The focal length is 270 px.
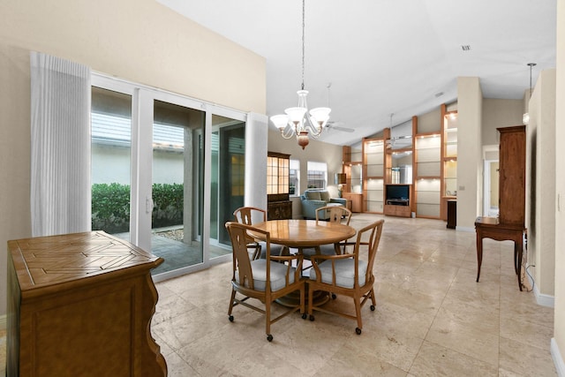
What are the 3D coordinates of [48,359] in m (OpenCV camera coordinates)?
(-0.73, 0.54, 0.85)

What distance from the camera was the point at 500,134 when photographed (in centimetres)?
329

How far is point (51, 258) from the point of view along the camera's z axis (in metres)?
1.12

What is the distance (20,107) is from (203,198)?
2090mm

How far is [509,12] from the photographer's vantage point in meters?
3.95

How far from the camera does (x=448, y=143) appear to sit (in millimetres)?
8469

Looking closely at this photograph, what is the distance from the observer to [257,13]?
359 centimetres

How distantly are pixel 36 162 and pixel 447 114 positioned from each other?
994 centimetres

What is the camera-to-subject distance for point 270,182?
7230 mm

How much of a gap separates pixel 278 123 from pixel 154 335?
8.33 feet

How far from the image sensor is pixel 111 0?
284cm

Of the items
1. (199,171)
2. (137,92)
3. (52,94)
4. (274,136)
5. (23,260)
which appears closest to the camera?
(23,260)

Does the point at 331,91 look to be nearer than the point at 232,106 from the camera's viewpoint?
No

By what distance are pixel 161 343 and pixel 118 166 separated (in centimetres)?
199

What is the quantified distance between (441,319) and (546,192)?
1.70 meters

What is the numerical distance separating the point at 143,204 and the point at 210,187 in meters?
0.98

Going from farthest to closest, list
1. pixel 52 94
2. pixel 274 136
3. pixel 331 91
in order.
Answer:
pixel 274 136 → pixel 331 91 → pixel 52 94

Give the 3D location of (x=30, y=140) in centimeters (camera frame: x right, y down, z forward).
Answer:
(-224, -42, 240)

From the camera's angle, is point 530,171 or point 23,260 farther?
point 530,171

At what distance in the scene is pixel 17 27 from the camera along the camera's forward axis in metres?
2.32

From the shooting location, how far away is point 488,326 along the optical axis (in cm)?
234

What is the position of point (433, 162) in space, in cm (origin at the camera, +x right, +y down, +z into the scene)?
(505, -88, 900)

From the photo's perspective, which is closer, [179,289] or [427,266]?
[179,289]
